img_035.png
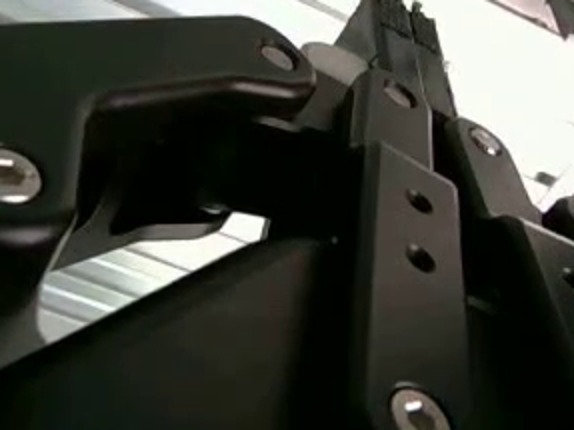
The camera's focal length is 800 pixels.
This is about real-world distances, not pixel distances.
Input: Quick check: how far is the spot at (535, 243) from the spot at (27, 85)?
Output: 2.7 inches
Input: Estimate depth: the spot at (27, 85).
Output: 3.5 inches
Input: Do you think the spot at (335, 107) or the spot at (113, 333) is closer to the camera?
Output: the spot at (113, 333)
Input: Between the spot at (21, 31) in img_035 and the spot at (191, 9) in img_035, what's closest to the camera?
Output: the spot at (21, 31) in img_035
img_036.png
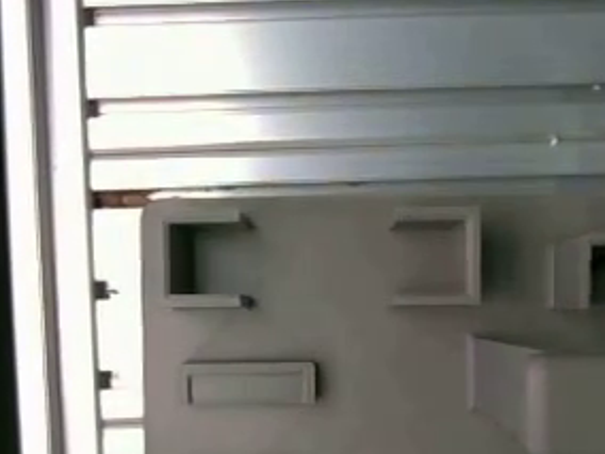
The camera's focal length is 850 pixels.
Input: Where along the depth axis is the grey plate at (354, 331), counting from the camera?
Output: 14.3 inches
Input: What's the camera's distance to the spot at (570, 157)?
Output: 14.8 inches
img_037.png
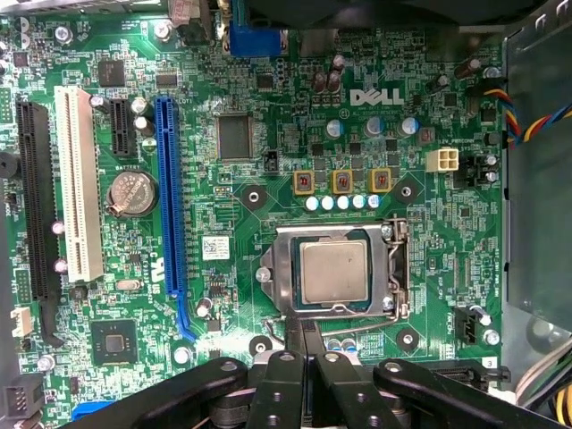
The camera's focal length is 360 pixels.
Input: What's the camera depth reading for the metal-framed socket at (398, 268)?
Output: 7.0 inches
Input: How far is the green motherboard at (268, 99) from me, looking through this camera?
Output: 6.7 inches
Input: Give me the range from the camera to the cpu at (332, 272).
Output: 6.7 inches
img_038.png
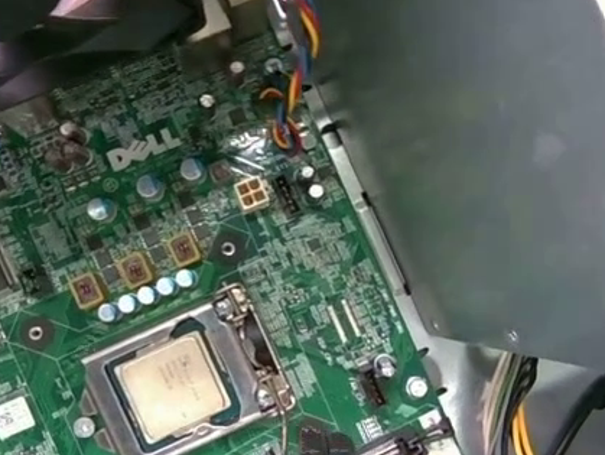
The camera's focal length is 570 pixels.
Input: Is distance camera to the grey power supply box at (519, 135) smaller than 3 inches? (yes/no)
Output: no
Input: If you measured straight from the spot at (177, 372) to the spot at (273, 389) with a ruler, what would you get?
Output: 1.4 inches
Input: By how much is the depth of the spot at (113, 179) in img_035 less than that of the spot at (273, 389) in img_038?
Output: 4.0 inches
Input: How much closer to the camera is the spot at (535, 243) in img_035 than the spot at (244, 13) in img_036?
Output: 11.0 inches
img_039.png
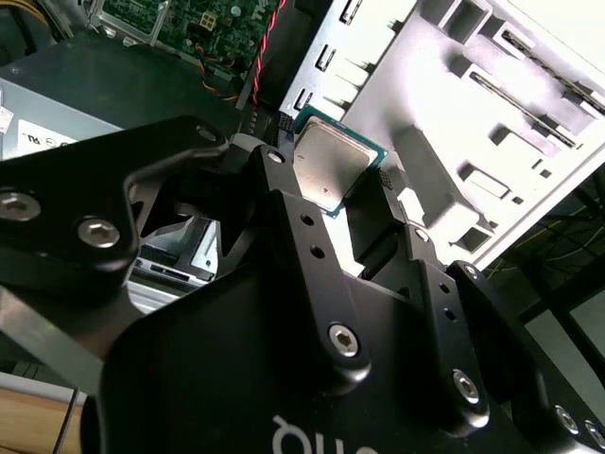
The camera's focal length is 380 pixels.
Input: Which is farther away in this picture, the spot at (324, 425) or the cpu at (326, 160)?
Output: the cpu at (326, 160)
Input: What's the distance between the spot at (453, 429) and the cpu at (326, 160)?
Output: 4.1 inches
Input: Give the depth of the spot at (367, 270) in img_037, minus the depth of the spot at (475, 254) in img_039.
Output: -12.0 inches
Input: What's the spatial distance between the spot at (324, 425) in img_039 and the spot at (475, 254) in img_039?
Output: 18.6 inches
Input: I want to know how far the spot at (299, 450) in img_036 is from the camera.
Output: 14.2 inches
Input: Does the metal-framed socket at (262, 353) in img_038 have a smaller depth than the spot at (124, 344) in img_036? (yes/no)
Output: yes
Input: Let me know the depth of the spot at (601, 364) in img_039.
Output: 44.5 inches
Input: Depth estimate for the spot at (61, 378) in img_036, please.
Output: 14.9 inches
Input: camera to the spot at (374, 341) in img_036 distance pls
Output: 14.3 inches
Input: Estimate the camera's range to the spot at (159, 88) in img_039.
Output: 10.4 inches
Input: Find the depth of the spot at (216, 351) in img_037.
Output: 7.0 inches
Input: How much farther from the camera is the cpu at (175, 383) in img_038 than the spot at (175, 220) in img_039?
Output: 3.6 inches
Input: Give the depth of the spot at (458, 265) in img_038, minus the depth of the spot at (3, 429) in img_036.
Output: -40.5 inches
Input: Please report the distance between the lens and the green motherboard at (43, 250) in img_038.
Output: 8.1 inches
